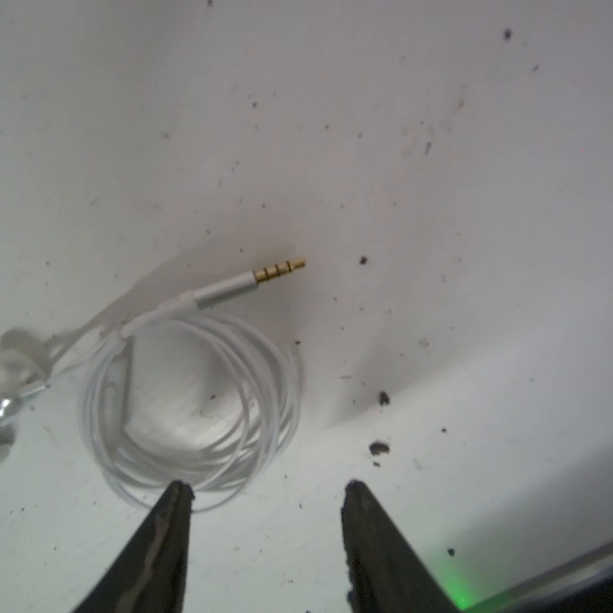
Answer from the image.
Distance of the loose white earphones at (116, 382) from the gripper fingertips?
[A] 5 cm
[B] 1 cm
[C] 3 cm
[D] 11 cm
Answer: [A] 5 cm
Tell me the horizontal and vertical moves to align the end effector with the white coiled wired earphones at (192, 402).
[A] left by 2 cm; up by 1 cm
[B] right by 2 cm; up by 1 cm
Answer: [A] left by 2 cm; up by 1 cm
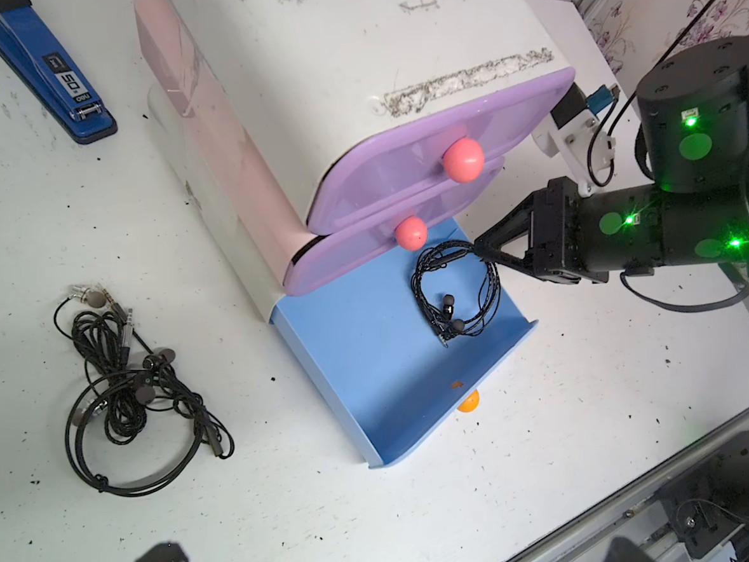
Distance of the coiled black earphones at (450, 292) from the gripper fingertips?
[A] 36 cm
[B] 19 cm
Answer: [A] 36 cm
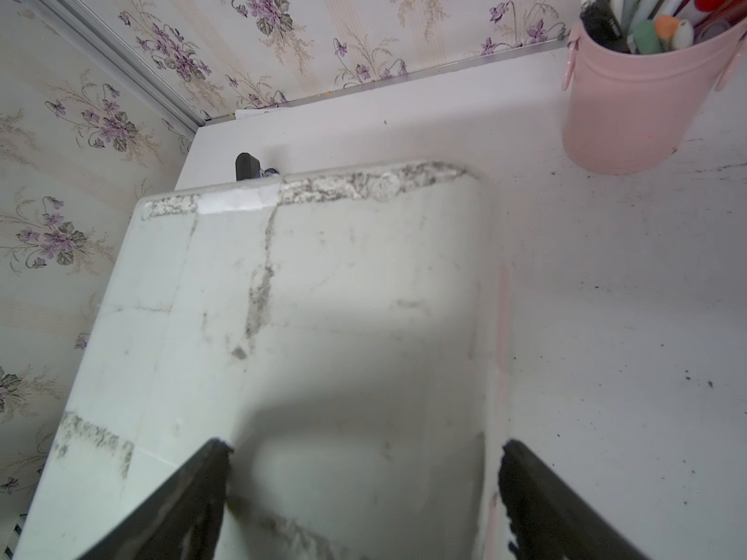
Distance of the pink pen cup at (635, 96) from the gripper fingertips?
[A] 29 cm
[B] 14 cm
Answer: [A] 29 cm
